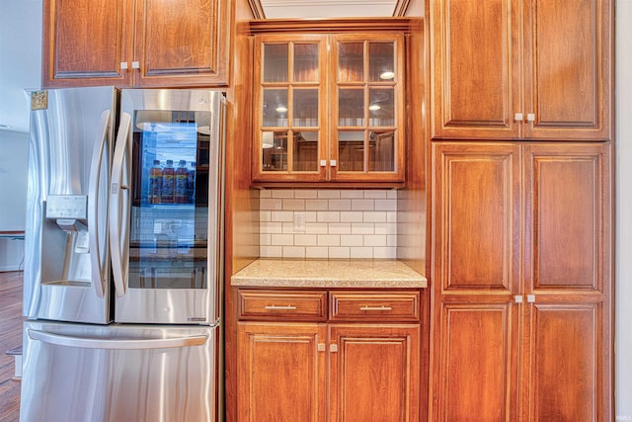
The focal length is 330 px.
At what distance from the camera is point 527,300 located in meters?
1.55

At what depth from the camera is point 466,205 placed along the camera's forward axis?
5.15ft

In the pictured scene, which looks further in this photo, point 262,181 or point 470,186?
point 262,181

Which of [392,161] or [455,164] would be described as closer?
[455,164]

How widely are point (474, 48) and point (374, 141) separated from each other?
0.65 metres

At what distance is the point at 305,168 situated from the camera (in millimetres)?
1919

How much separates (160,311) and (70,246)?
0.54 m

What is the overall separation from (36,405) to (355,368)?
147 centimetres

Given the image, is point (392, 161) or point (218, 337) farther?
point (392, 161)

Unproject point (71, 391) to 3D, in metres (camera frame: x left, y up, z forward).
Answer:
(1.10, -0.82, 1.49)

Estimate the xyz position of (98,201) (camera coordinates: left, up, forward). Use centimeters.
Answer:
(95, 4, 144)

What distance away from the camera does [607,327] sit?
155 centimetres

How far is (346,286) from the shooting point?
157 cm

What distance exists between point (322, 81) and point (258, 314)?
132cm

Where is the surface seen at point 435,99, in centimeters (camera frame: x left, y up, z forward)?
(-58, 54, 160)

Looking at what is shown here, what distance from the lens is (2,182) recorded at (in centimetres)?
694

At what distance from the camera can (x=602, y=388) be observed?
154cm

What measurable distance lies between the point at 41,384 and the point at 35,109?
1.27m

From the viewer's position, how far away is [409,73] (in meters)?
1.88

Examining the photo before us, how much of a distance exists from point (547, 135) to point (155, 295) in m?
1.97

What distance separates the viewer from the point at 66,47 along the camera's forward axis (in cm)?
166
